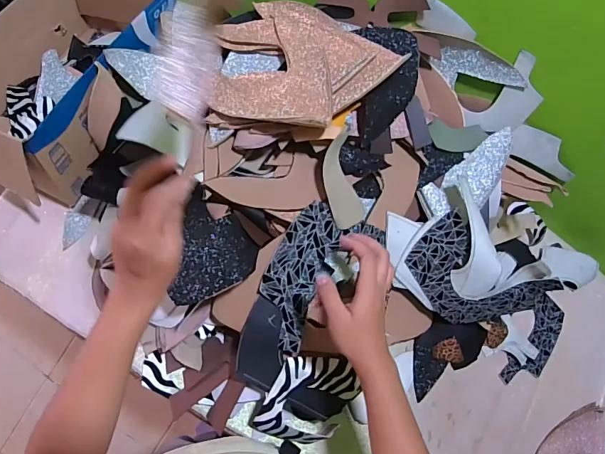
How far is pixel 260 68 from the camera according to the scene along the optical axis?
0.58 m

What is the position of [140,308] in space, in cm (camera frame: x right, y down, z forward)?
(-14.0, 7.1, 36.1)

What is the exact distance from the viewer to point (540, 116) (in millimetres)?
603

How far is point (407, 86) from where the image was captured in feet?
1.90

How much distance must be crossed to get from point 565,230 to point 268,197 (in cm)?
61.5

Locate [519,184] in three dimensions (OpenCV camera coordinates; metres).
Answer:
(0.313, -0.063, 0.571)

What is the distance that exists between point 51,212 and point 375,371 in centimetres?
51.5

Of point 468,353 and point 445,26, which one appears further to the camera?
point 468,353

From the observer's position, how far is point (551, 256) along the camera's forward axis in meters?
0.73

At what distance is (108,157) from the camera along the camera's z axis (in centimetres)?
55.9

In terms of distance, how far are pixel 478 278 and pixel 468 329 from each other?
4.48 inches

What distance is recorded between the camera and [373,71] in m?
0.54

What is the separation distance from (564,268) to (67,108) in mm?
844

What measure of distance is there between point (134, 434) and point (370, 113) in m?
1.14

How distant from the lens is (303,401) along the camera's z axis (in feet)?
1.70

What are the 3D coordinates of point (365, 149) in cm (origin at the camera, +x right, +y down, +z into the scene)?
(8.3, -10.0, 55.6)

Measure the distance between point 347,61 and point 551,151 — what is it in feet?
1.23

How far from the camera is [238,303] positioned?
529mm

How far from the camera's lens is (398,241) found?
57.9 centimetres
